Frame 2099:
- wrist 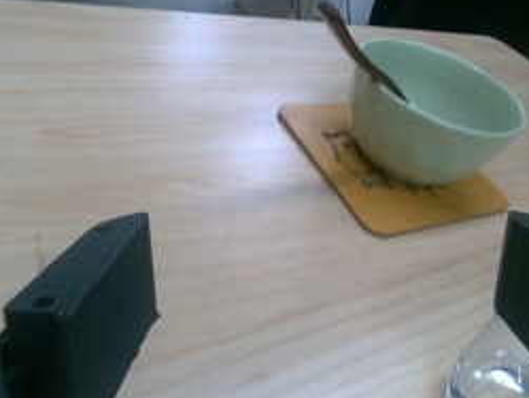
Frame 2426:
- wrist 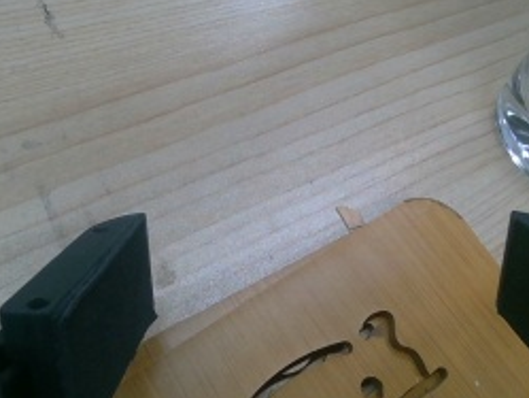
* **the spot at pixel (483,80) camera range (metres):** 0.18
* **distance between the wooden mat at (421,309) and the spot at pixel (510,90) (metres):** 0.10
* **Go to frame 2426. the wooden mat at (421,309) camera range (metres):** 0.12
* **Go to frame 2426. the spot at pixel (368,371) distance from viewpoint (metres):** 0.11
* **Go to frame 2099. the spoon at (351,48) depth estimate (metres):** 0.24
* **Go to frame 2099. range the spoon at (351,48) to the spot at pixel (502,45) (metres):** 0.53
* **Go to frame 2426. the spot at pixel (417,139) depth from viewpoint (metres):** 0.16
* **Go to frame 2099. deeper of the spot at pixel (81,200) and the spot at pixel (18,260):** spot at pixel (81,200)
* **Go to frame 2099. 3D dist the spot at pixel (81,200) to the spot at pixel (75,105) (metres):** 0.09
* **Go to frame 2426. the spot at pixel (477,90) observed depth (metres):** 0.18
